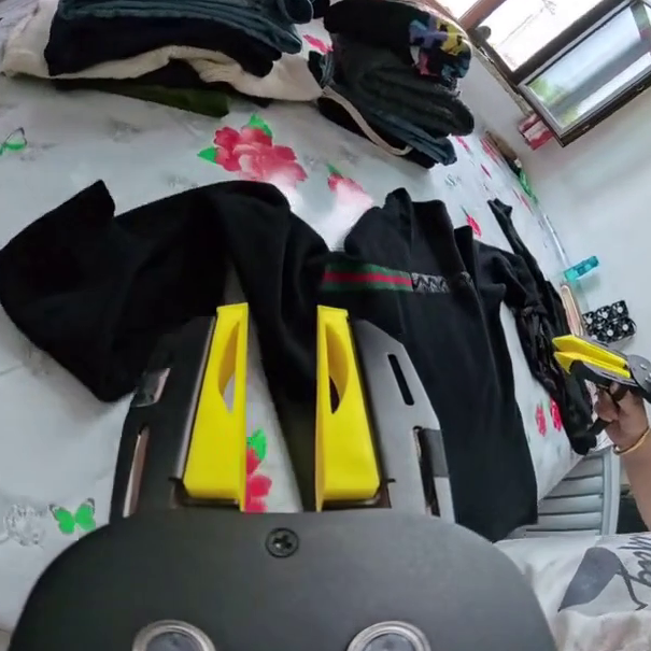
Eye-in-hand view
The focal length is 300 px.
**Question:** farther from camera: the point at column 466, row 280 or the point at column 61, row 329?
**Answer:** The point at column 466, row 280, it's more distant.

**Question:** farther from camera: the point at column 510, row 433 or the point at column 306, row 215?
**Answer:** The point at column 510, row 433, it's more distant.

**Question:** farther from camera: the point at column 127, row 374 or the point at column 127, row 181?
**Answer:** The point at column 127, row 181, it's more distant.

